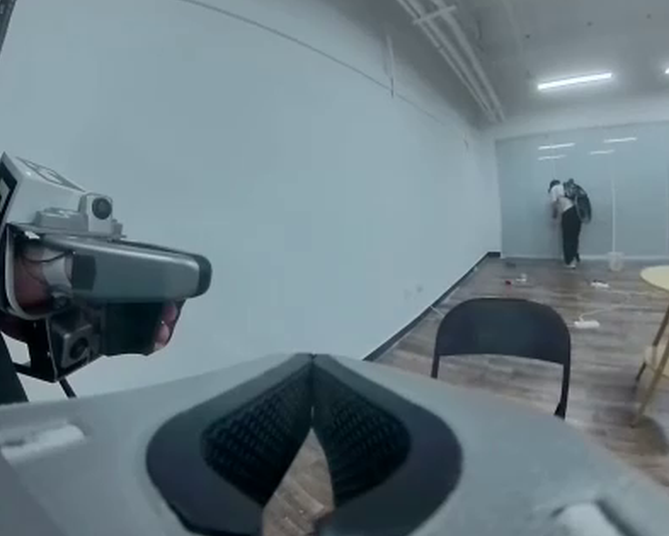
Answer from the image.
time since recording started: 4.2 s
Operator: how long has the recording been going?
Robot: it's been going for 4.2 s.
Operator: Estimate the distance between the camera and the chair at column 504, row 337. In cm, please.
Robot: about 77 centimeters
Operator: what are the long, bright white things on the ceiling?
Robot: they're ceiling lights.
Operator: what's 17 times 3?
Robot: it's 51
Operator: Please determine how far apart the chair at column 504, row 337 and the spot at column 404, row 276 are. In cm, please.
Robot: about 141 centimeters
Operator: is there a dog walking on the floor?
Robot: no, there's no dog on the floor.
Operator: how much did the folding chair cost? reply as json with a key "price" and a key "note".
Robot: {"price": null, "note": "can't tell the price from the photo"}
Operator: Taking 40 centimeters as the threshold, is the spot at column 200, row 245 beyond it from the camera? Answer yes or no.
Robot: yes
